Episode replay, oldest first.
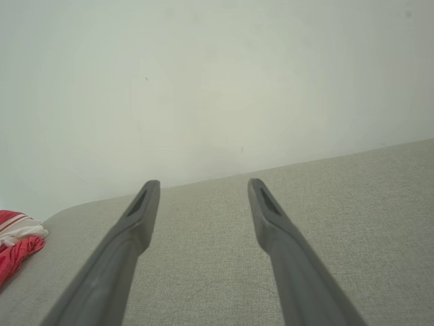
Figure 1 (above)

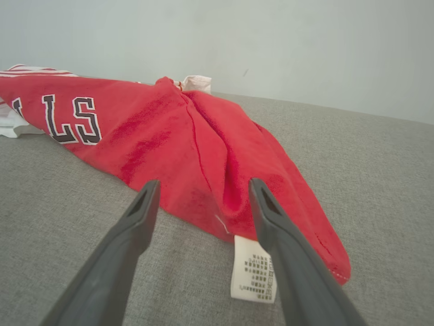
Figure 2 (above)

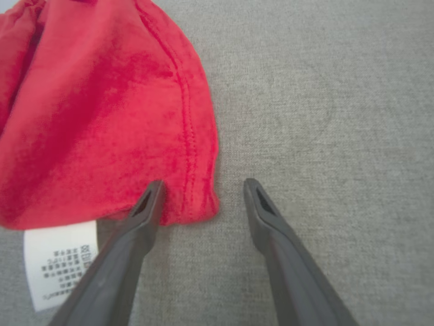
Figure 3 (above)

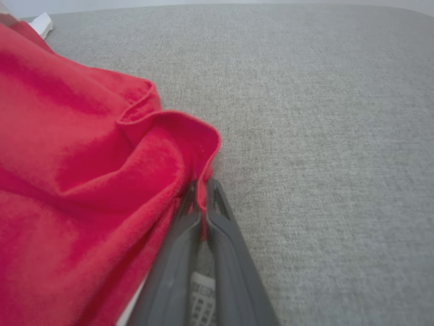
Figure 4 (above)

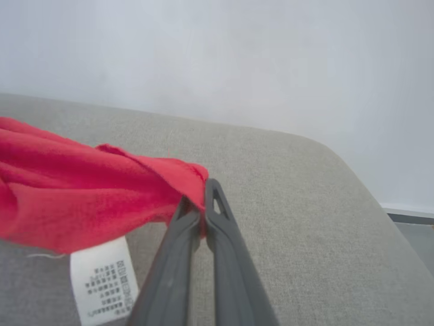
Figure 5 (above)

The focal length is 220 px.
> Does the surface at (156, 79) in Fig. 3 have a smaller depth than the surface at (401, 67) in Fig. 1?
yep
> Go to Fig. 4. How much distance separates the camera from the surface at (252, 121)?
12.2 centimeters
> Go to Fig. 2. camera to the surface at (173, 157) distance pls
18.1 centimeters
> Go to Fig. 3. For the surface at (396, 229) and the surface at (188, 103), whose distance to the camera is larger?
the surface at (188, 103)
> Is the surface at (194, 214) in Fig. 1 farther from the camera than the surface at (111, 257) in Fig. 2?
yep
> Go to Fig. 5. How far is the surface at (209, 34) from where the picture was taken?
45.0 centimeters
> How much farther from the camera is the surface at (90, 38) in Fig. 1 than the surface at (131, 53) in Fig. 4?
40.3 centimeters
